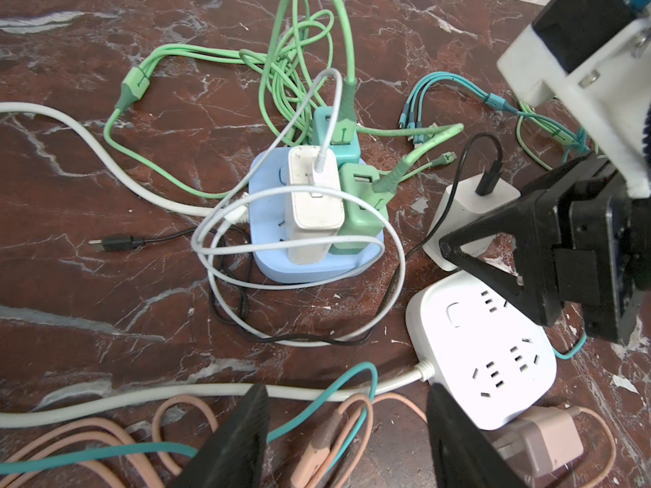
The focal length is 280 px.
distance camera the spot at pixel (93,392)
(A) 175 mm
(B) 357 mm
(A)

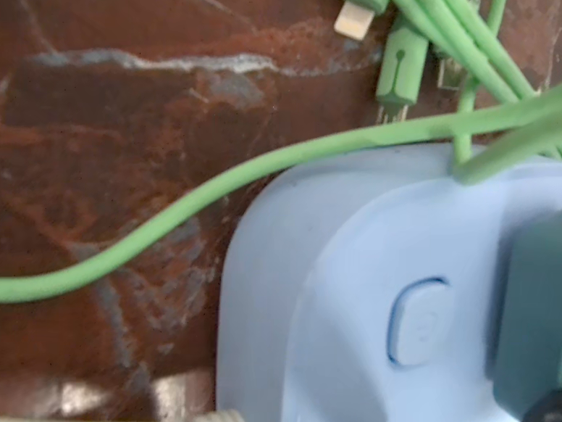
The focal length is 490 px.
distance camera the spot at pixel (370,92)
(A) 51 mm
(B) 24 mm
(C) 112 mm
(C)

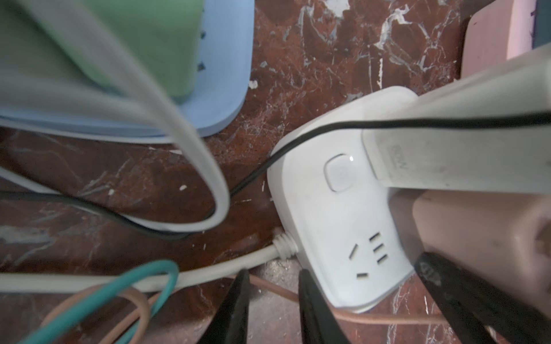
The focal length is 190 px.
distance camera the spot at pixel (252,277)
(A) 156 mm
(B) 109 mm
(B)

